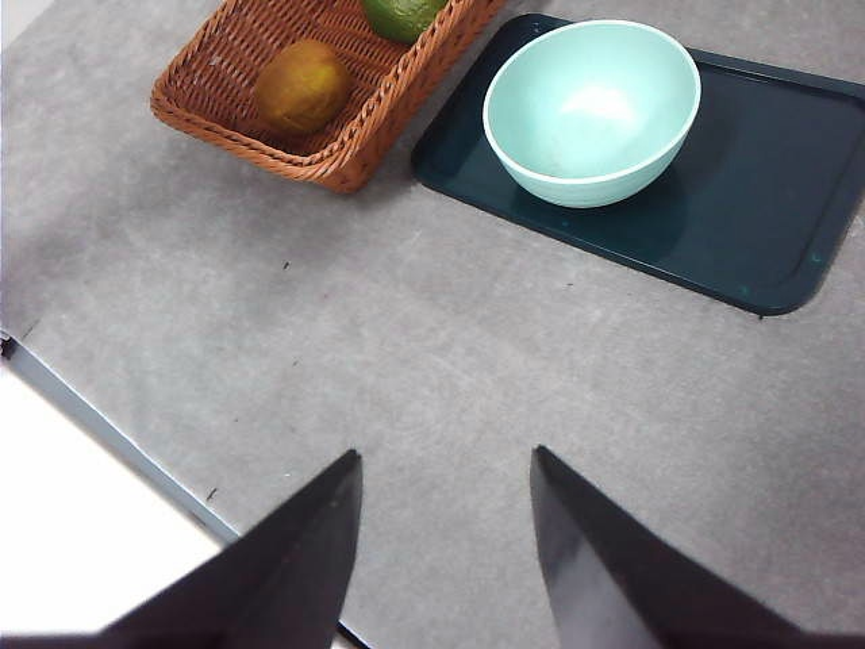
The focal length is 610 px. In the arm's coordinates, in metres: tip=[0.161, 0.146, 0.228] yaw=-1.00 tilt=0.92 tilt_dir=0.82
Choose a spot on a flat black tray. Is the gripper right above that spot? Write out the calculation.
Flat black tray: at (764, 189)
Going straight down, the gripper lands at: (573, 585)
Offset right in the picture: about 0.132 m
Offset up in the picture: about 0.209 m
Picture right, in the arm's axes = (cos(yaw), sin(yaw)) = (cos(-1.00), sin(-1.00)) = (0.540, -0.841)
Picture up, in the arm's axes = (-sin(yaw), cos(yaw)) = (0.841, 0.540)
Move = offset right * picture right + offset up * picture up = 0.132 * (0.540, -0.841) + 0.209 * (0.841, 0.540) = (0.247, 0.002) m
Target = tip + move = (0.161, 0.146) + (0.247, 0.002) = (0.408, 0.148) m
Length of the move = sqrt(0.247^2 + 0.002^2) = 0.247 m
Lined up (within 0.02 m)? 0.247 >= 0.02, so no
